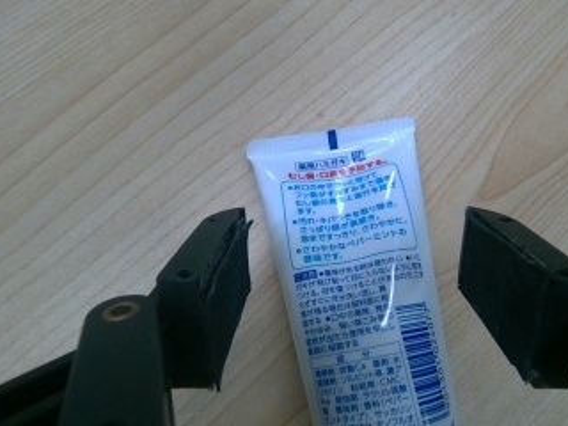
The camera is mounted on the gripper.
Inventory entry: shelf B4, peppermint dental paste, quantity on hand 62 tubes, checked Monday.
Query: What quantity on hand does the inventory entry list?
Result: 62 tubes
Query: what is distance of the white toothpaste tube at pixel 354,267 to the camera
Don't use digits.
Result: Twelve centimetres
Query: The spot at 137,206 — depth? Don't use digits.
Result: Fifteen centimetres
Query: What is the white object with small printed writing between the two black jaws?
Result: It is a tube of toothpaste with Japanese text on it.
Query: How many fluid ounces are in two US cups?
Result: 16 fluid ounces
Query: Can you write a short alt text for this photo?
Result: A white toothpaste tube lies on a light wood-grain surface between the black jaws of a gripper.
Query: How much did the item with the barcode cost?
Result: The photo doesn't show a price I can read, so I can't tell what it cost.
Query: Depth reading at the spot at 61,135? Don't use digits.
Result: Fifteen centimetres
